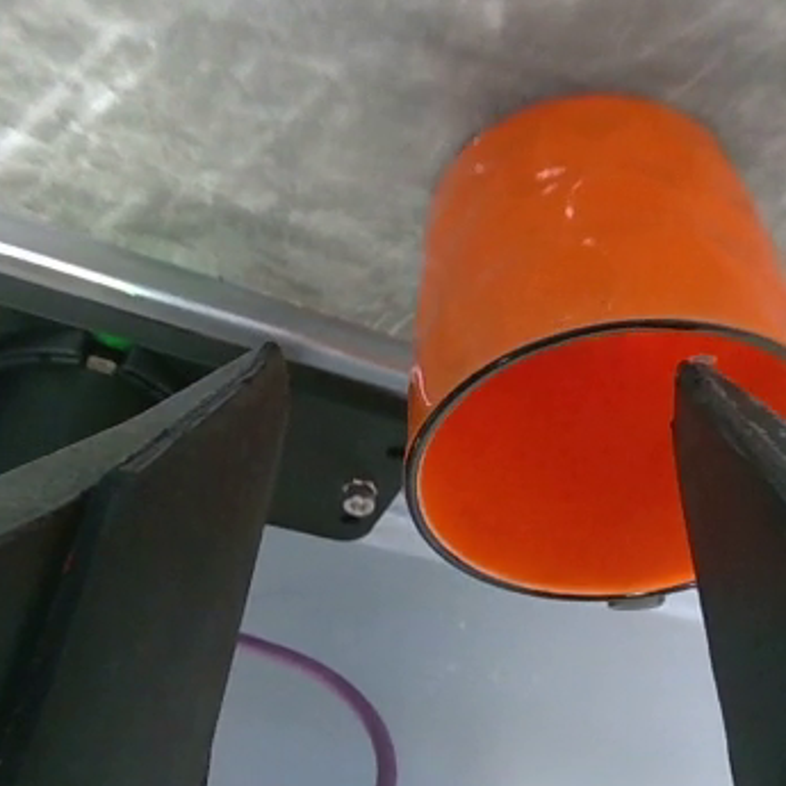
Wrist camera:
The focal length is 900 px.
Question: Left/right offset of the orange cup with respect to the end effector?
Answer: 1.8 centimetres to the right

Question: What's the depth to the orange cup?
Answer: 14.9 centimetres

